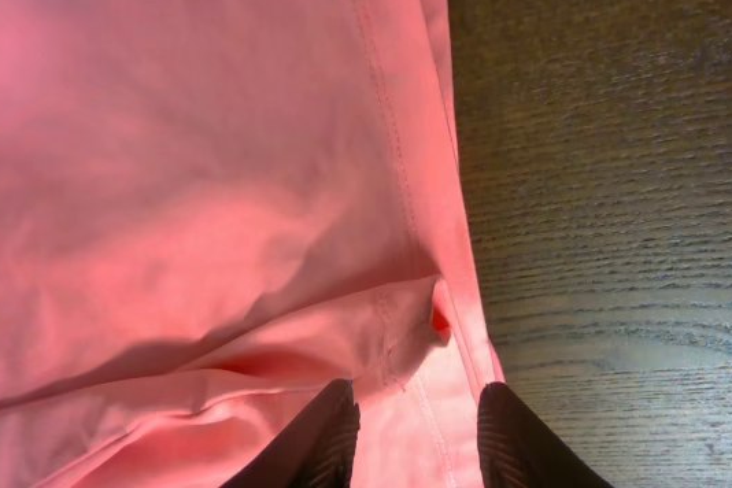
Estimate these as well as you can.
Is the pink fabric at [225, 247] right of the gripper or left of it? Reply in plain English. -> The pink fabric is positioned to the gripper's left.
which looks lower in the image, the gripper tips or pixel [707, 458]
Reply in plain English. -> Pixel [707, 458] is lower in the image.
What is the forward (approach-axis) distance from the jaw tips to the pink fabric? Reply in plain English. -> The gripper's remaining advance to be level with the pink fabric is 7.0cm.
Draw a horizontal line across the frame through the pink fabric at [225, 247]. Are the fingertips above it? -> No.
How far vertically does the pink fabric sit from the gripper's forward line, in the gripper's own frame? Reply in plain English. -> The gripper's vertical error to the pink fabric, expressed in its own frame, is 0.3cm up.
